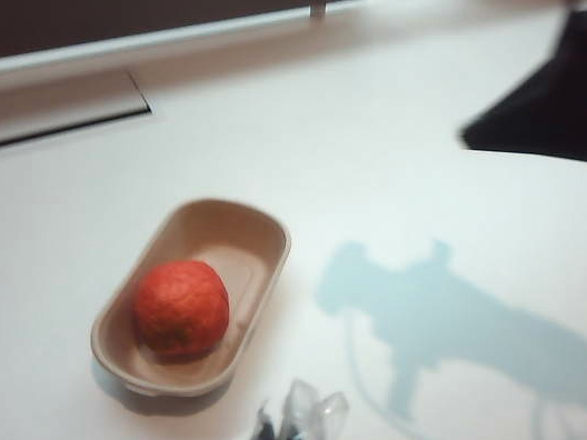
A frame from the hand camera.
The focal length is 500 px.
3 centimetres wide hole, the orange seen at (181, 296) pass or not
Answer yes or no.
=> No.
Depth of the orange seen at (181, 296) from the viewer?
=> 37.5 centimetres.
